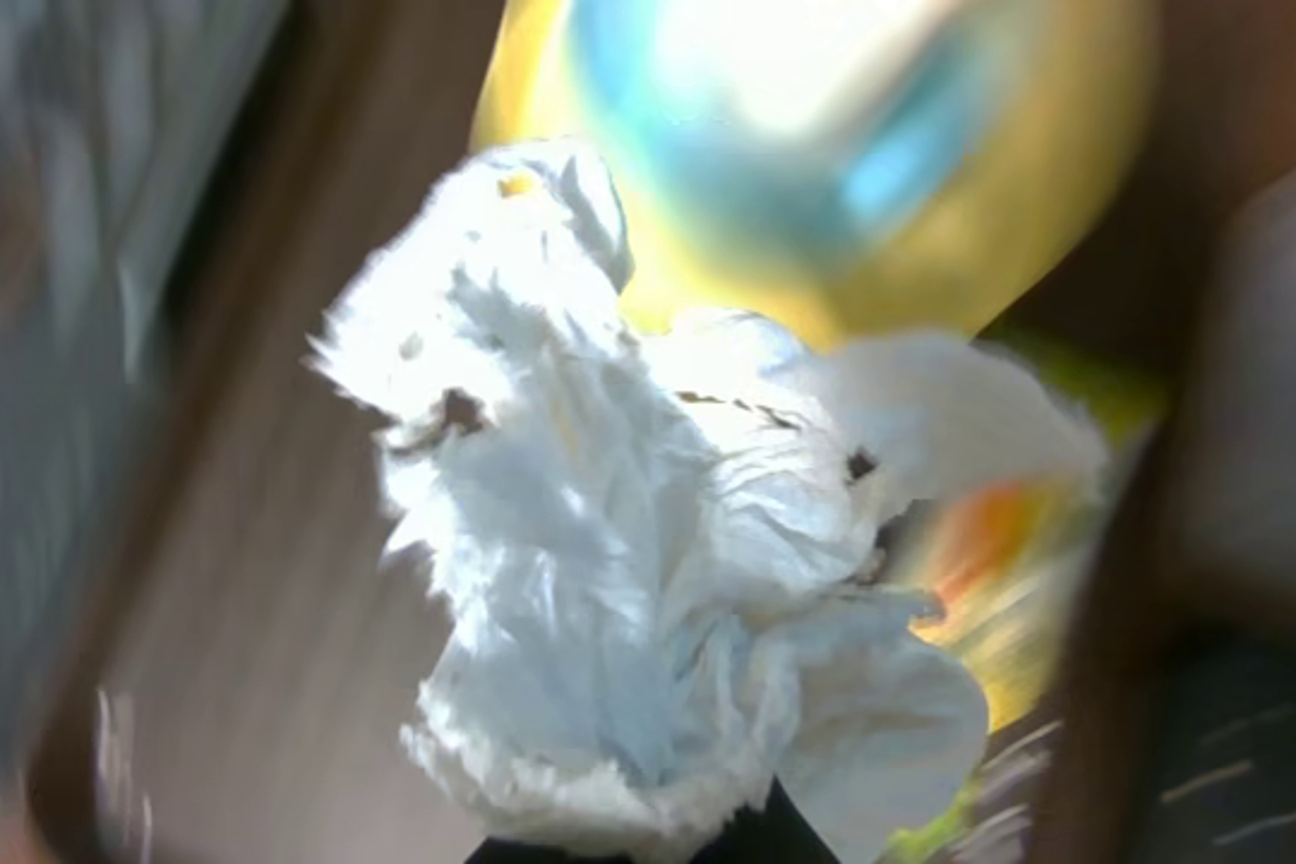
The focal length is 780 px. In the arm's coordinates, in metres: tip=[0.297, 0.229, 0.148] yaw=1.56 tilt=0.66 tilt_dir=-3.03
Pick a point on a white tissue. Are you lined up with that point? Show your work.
White tissue: pixel (637, 723)
Going straight down, the gripper lands at: (693, 648)
Error right in the image ≈ 0.001 m
Error up in the image ≈ 0.002 m
Image right, in the arm's axes = (cos(yaw), sin(yaw)) = (cos(1.56), sin(1.56)) = (0.011, 1.000)
Image up, in the arm's axes = (-sin(yaw), cos(yaw)) = (-1.000, 0.011)
Move = error right × image right + error up × image up = 0.001 × (0.011, 1.000) + 0.002 × (-1.000, 0.011) = (-0.002, 0.001) m
New position = tip + move = (0.297, 0.229) + (-0.002, 0.001) = (0.295, 0.230) m
Distance to move = √((-0.002)² + 0.001²) = 0.002 m
Lined up (within 0.02 m)? 0.002 < 0.02, so yes
